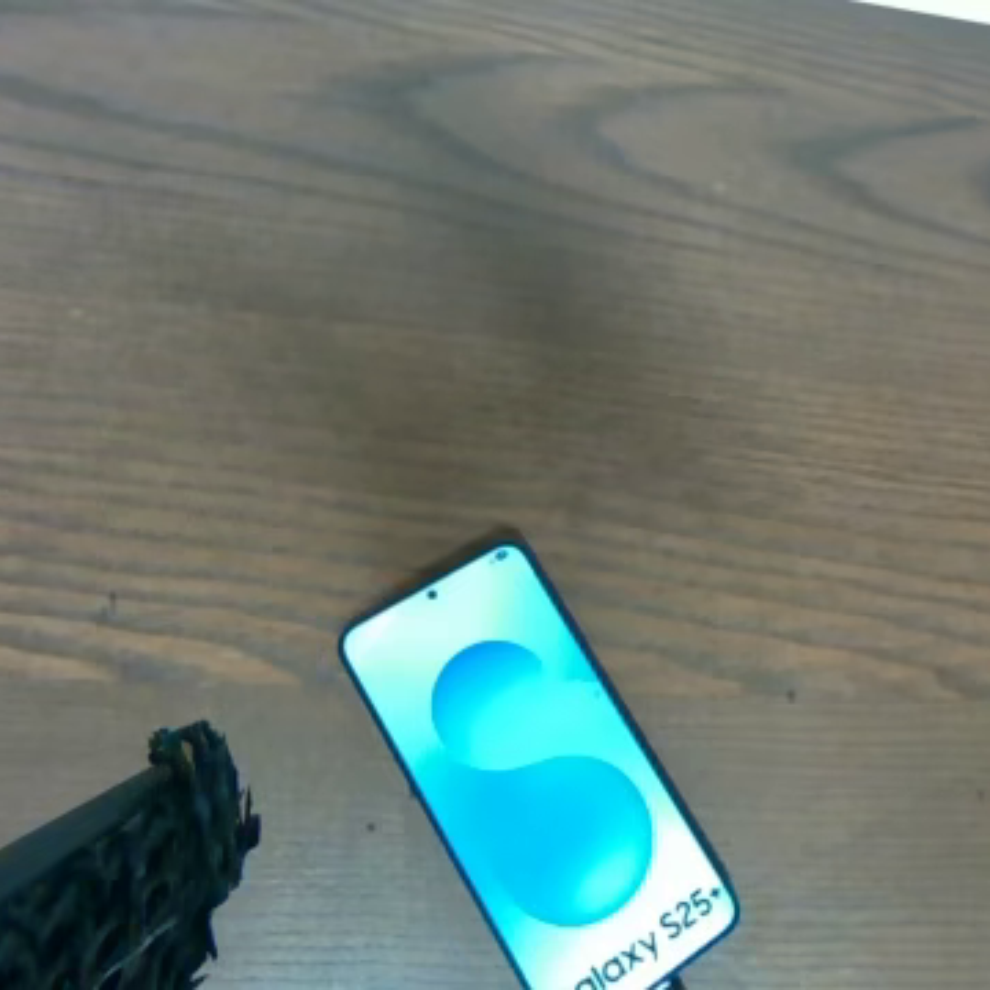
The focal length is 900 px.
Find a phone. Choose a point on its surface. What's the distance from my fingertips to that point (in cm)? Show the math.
Where the fingertips would meet: pixel (621, 811), depth ≈ 9.5 cm
Phone: pixel (578, 848), depth ≈ 30.5 cm
Forward = object depth - fingertip depth = 30.5 - 9.5 = 21.0 cm
Right of the fingertips ≈ -1.7 cm
Down from the fingertips ≈ 8.7 cm
Total distance = √(forward² + right² + down²) = √(21.0² + (-1.7)² + 8.7²) = 22.8 cm
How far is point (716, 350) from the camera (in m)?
0.385
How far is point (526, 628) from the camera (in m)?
0.324
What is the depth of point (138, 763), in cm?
29.6
